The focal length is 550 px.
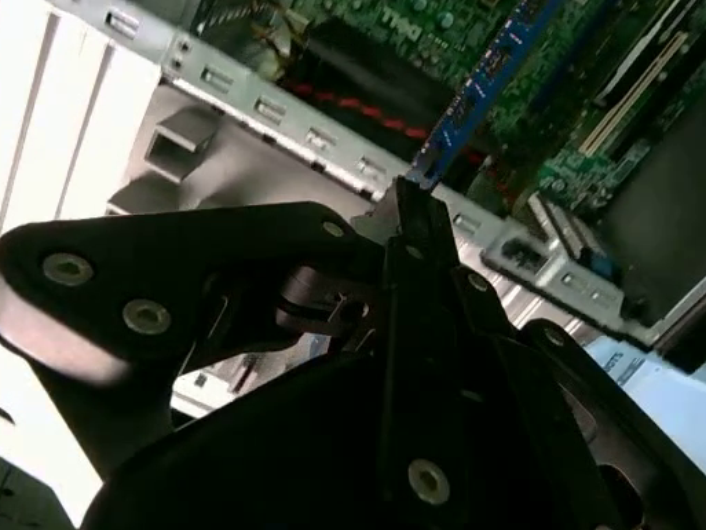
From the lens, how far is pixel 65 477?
7.3cm

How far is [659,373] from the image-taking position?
1.350 feet

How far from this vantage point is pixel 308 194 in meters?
0.398

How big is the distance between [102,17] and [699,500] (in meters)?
0.223

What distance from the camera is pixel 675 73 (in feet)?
1.045

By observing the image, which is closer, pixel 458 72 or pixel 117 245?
pixel 117 245

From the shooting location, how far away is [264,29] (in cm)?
27.1

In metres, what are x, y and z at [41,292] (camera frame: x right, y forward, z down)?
(-0.040, 0.071, 0.004)

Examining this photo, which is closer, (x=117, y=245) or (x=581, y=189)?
(x=117, y=245)

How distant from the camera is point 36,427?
0.075 m

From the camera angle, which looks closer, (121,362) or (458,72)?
(121,362)

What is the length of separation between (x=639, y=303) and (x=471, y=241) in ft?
0.304

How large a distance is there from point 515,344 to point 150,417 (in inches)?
2.49

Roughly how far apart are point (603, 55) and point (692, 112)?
9.2cm

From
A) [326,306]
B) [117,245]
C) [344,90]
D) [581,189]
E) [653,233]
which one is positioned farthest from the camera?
[581,189]

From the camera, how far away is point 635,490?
99 millimetres

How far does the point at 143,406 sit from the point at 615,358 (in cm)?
39.7

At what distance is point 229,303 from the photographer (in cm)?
10.1

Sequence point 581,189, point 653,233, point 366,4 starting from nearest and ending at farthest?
1. point 653,233
2. point 366,4
3. point 581,189

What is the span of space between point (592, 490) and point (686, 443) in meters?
0.474

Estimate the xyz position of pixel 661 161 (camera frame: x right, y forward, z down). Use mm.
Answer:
(193, 331, -65)

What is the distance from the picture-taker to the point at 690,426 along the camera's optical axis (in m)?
0.445

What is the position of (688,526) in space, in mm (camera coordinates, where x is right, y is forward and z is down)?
(54, 85, 42)
